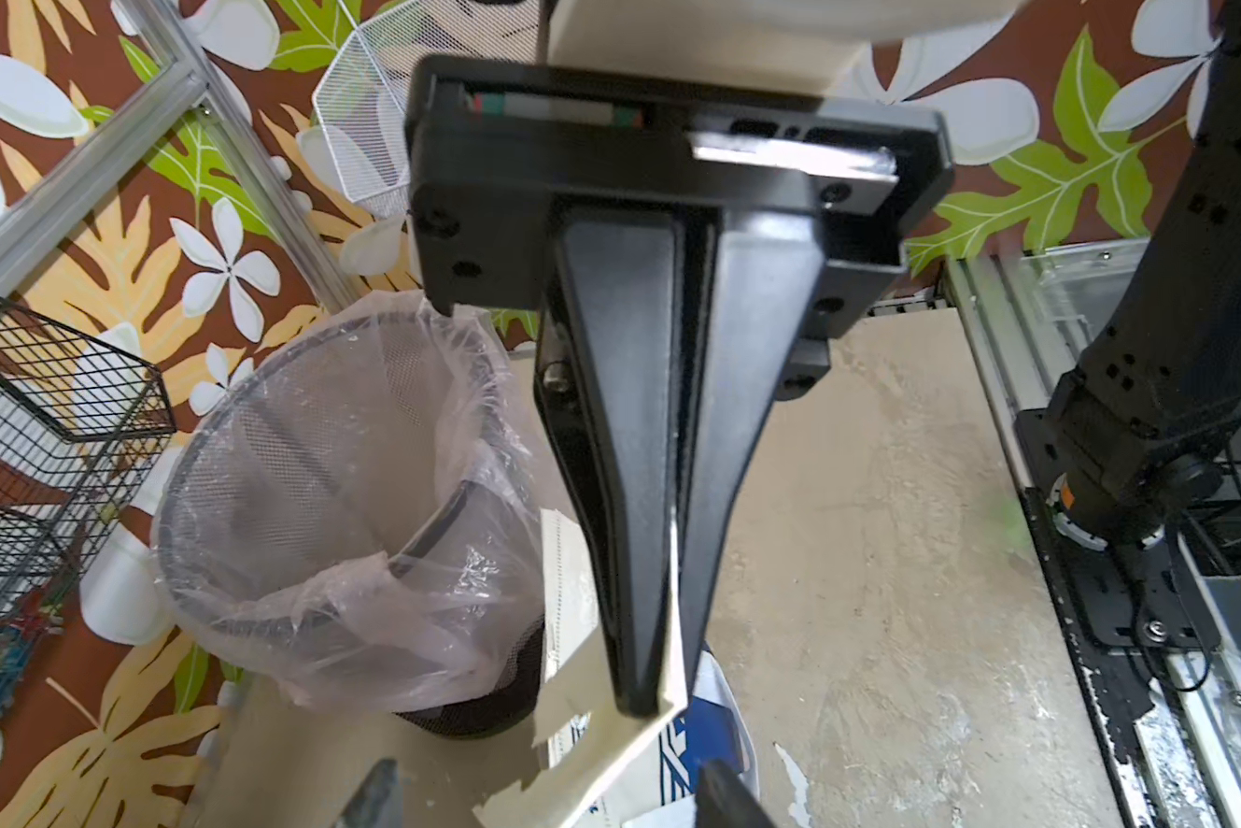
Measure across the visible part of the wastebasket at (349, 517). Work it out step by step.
True size ≈ 26.2 cm
Endpoints: (344, 707), (356, 303)
Apparent size = √((356 − 344)² + (707 − 303)²) = 404 px
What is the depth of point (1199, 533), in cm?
45.3
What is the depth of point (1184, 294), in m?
0.321
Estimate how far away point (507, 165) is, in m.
0.103
